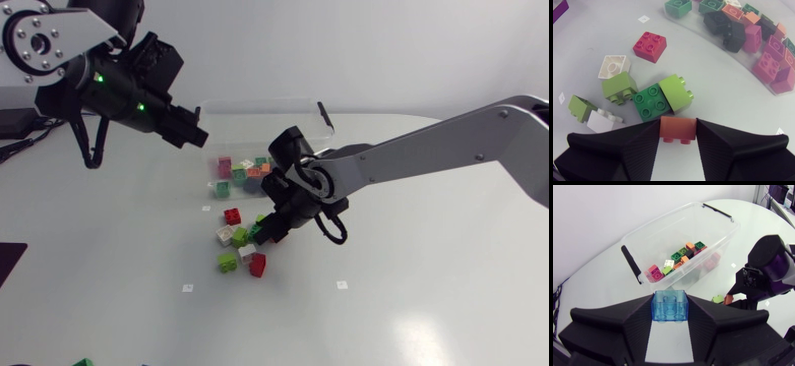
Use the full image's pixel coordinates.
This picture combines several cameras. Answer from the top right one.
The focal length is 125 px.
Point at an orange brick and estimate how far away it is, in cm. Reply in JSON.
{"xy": [677, 128], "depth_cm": 9.9}
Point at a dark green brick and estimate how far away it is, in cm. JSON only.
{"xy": [651, 103], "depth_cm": 12.2}
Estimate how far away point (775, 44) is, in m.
0.09
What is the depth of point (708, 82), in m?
0.15
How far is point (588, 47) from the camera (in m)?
0.17
